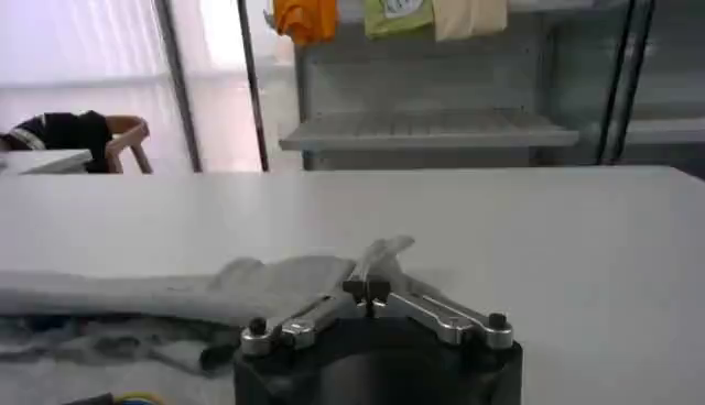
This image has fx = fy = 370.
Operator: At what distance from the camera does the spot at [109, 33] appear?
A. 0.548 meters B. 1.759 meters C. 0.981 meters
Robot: B
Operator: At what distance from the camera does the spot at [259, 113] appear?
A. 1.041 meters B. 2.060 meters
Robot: A
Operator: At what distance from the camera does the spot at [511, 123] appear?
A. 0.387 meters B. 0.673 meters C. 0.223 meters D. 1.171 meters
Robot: D
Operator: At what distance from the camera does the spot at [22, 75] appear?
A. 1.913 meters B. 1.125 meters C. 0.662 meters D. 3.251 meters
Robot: A
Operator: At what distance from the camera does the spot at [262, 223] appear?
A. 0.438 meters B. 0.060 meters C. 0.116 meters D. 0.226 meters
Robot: A
